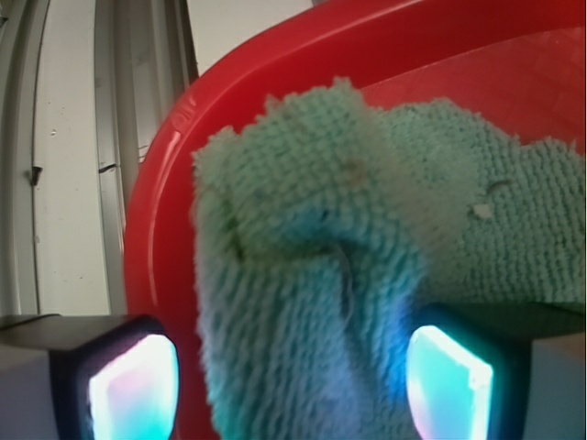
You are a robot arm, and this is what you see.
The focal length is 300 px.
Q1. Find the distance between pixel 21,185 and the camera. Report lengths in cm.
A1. 15.3

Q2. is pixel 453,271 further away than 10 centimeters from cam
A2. no

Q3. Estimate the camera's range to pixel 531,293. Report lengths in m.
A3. 0.065

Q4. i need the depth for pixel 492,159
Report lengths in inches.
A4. 2.8

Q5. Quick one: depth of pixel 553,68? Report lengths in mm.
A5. 67

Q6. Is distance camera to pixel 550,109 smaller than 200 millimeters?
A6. yes

